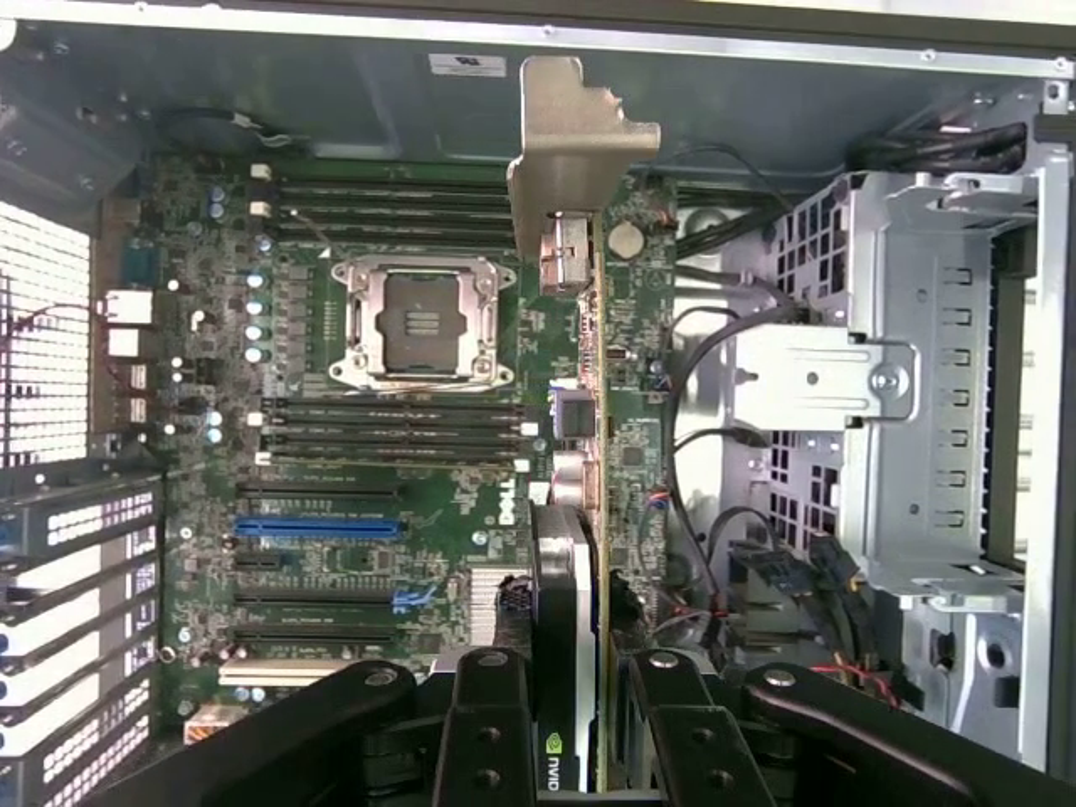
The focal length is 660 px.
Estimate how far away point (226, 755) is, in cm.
8.0
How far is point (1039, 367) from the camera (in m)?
0.24
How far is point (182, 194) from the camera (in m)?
0.37
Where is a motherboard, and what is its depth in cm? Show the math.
Position in the image: (375, 385)
Endpoints: (150, 439), (659, 448)
Apparent size = sqrt((659 - 150)^2 + (448 - 439)^2) = 509 px
Actual size: about 28.7 cm
Distance = focal length * actual size / apparent size = 660 * 28.7 / 509 = 37.2 cm
